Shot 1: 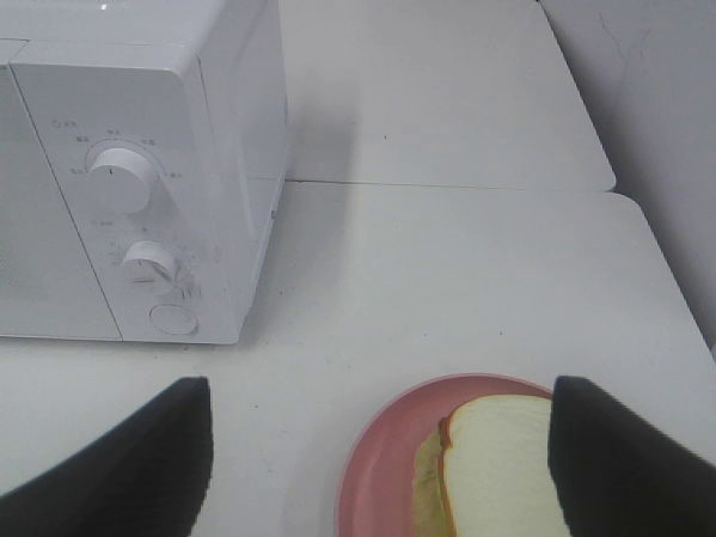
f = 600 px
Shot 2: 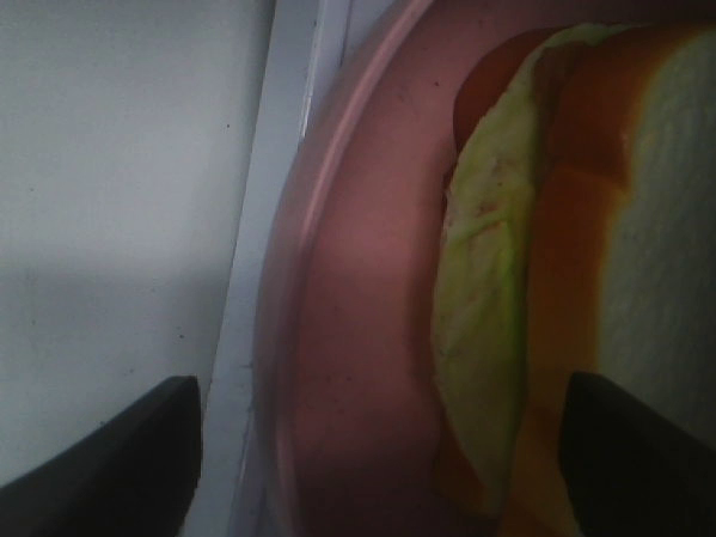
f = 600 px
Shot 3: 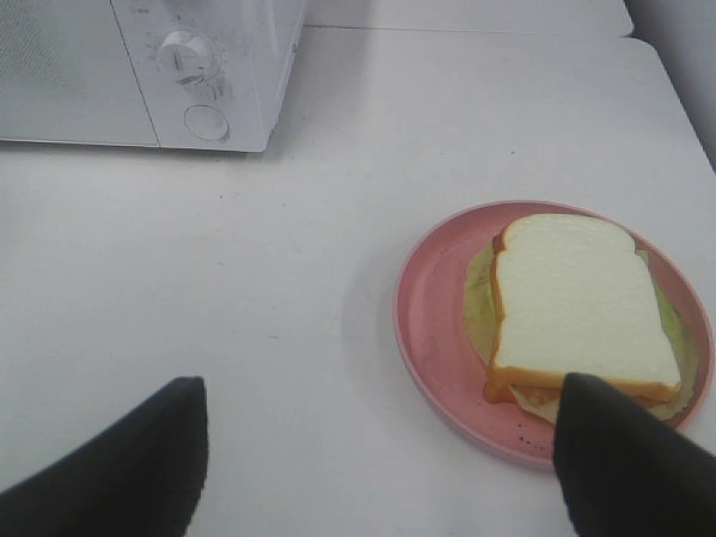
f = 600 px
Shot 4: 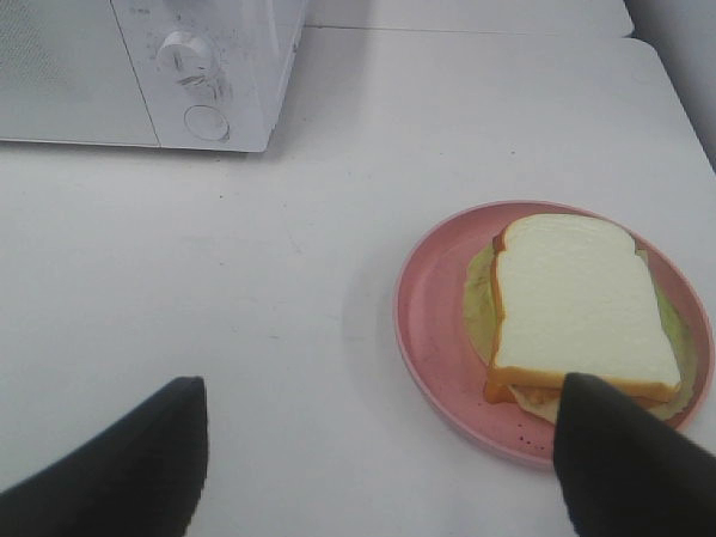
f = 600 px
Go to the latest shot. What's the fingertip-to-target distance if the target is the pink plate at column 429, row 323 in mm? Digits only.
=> 307
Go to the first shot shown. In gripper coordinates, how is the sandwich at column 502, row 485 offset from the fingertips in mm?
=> right by 78; down by 186; forward by 195
